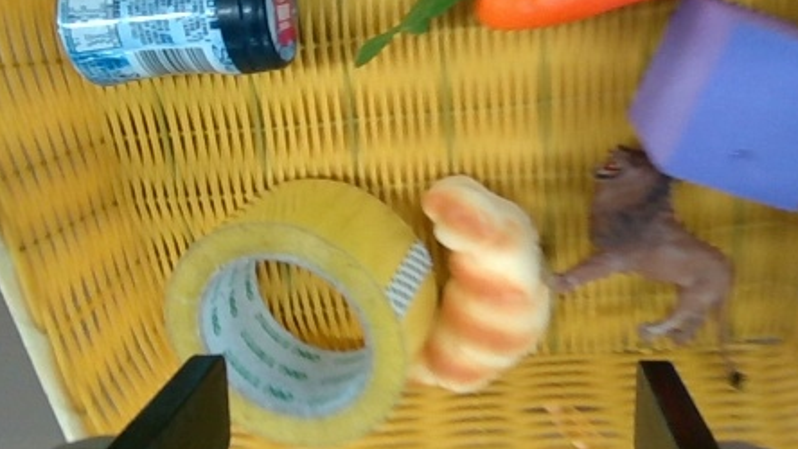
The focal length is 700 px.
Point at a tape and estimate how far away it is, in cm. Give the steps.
Position in the image: (302, 394)
Opposite edges: (235, 217), (389, 408)
Apparent size = sqrt((389 - 235)^2 + (408 - 217)^2) = 245 px
Physical size ≈ 10.3 cm
Distance from the camera = focal length * physical size / apparent size = 700 * 10.3 / 245 = 29.4 cm
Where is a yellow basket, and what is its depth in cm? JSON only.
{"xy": [90, 184], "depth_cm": 32.4}
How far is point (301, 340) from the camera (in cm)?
35.8
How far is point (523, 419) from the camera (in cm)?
34.8
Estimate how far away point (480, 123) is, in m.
0.32
